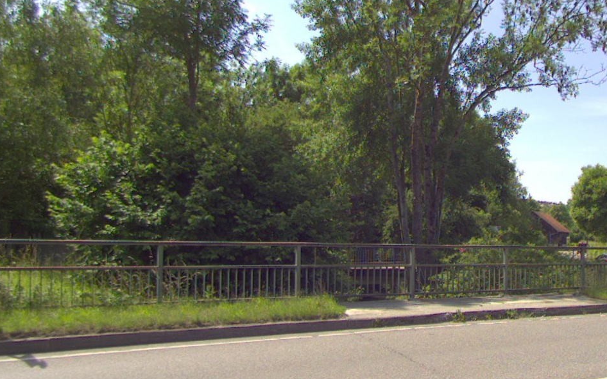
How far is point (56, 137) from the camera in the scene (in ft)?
70.8

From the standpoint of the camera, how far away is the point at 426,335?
825 cm

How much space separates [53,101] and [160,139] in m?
10.9

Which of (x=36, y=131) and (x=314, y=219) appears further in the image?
(x=36, y=131)

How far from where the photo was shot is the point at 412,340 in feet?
25.8

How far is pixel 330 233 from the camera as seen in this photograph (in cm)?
1366

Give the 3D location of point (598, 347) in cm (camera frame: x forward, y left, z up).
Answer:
(732, -363, -187)

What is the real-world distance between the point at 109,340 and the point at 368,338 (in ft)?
10.5

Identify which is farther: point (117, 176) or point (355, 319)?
point (117, 176)

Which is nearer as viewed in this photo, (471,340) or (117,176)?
(471,340)

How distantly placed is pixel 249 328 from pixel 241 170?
5.07m

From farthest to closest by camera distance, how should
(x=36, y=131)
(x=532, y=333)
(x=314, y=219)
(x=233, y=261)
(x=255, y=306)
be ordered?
(x=36, y=131), (x=314, y=219), (x=233, y=261), (x=255, y=306), (x=532, y=333)

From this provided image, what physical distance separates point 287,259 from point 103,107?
16.4 meters

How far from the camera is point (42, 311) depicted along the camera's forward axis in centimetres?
807

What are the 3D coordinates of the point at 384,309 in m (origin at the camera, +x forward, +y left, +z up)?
(9.86, -1.29, -1.83)

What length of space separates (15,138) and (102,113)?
5659mm

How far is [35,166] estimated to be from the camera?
75.7 feet

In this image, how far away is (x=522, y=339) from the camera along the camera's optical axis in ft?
25.9

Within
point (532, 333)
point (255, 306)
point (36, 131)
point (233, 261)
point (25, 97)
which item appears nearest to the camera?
point (532, 333)

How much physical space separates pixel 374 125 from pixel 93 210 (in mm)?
12809

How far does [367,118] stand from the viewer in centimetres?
2682

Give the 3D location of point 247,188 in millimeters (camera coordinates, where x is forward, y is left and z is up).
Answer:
(14862, 1264, -5)

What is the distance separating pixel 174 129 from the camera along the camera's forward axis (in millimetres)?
14168
